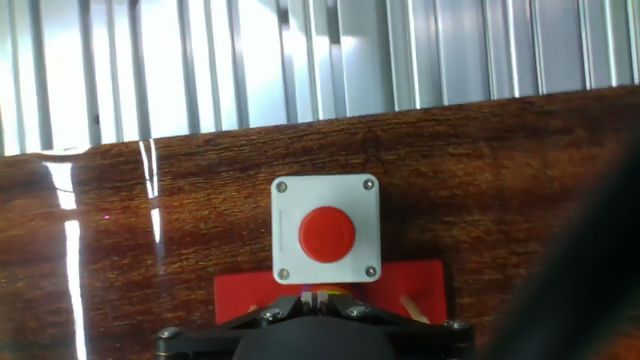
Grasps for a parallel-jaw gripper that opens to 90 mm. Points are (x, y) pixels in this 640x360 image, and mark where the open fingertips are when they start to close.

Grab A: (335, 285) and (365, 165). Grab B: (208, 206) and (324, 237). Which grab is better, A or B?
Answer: A

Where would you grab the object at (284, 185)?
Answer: [[263, 226], [387, 223]]

